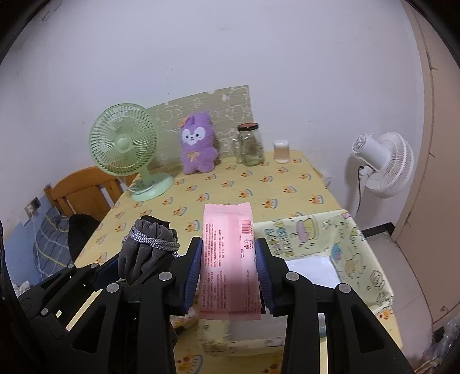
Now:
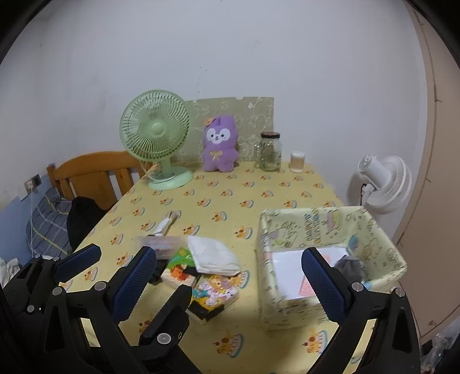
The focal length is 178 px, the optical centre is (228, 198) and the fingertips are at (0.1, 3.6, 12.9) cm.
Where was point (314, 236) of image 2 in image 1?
[284, 249]
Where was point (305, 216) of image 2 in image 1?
[267, 231]
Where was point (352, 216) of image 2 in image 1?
[331, 222]
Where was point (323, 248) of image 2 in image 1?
[299, 259]
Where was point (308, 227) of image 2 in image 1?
[273, 241]
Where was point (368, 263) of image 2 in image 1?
[350, 281]
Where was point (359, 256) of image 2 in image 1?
[342, 271]
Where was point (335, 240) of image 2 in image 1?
[314, 250]
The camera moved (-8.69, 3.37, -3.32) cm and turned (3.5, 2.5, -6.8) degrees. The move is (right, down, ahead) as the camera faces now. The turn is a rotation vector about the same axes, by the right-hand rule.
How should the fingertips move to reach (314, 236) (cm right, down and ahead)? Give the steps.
Match in image 1: (284, 249)
Lens distortion: too large to triangulate
Depth by eye ≈ 27.5 cm
Right of the camera ≈ 14.7 cm
Down from the camera ≈ 6.5 cm
From the fingertips = (right, down, depth) - fingertips = (14.7, 6.5, 27.5) - (0.1, 3.6, 12.9) = (14.6, 2.9, 14.6) cm
Between the fingers? no
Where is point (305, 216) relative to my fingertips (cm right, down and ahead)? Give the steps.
Match in image 1: (267, 231)
Lens distortion: too large to triangulate
Depth by eye ≈ 26.1 cm
Right of the camera ≈ 12.2 cm
Down from the camera ≈ 2.9 cm
From the fingertips = (right, down, depth) - fingertips = (12.2, 2.9, 26.1) - (0.1, 3.6, 12.9) = (12.1, -0.7, 13.2) cm
Between the fingers? no
